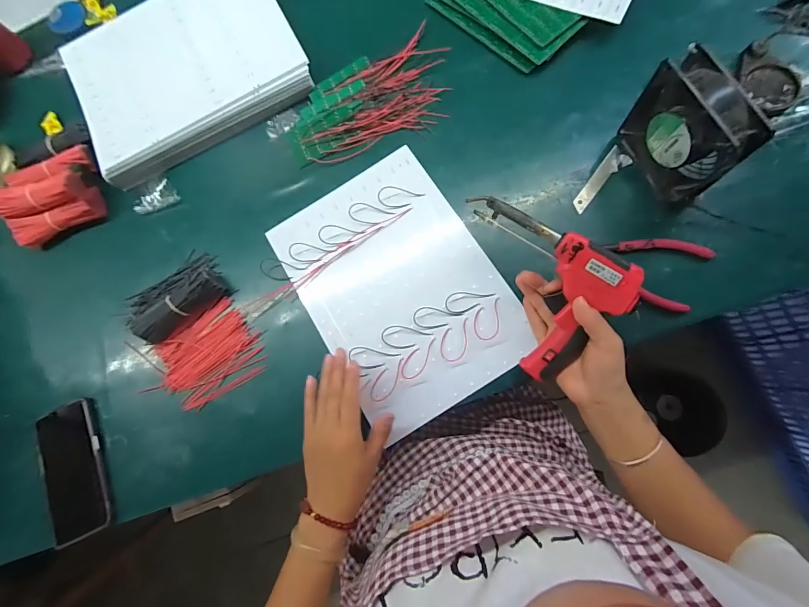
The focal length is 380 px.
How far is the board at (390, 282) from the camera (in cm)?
48.1
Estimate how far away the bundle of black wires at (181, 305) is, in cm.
50.9
